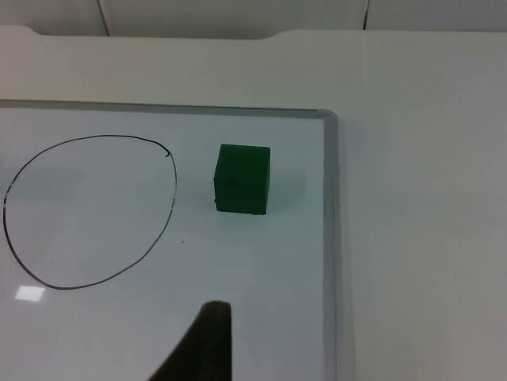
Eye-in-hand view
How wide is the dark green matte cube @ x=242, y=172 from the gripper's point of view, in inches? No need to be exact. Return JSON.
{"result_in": 2}
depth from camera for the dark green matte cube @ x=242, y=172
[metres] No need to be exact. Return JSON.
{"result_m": 0.45}
